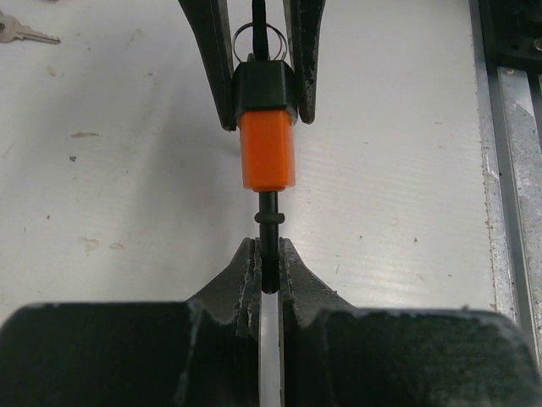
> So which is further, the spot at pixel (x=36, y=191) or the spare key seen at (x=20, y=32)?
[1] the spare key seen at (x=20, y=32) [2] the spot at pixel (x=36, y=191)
1
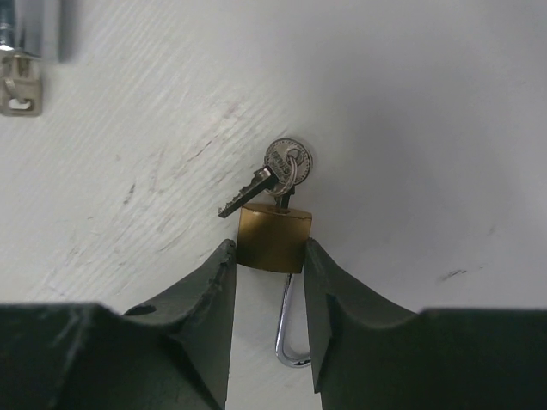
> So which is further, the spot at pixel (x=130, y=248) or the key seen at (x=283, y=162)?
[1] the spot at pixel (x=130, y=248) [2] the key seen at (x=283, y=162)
1
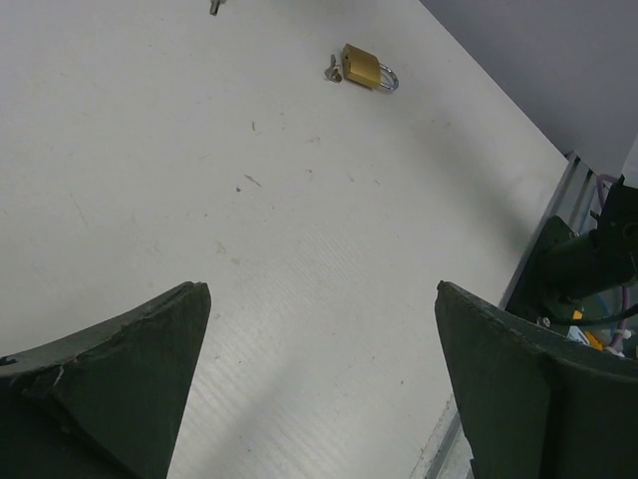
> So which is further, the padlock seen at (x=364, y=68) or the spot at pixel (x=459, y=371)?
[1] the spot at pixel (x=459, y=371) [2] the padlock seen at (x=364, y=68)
2
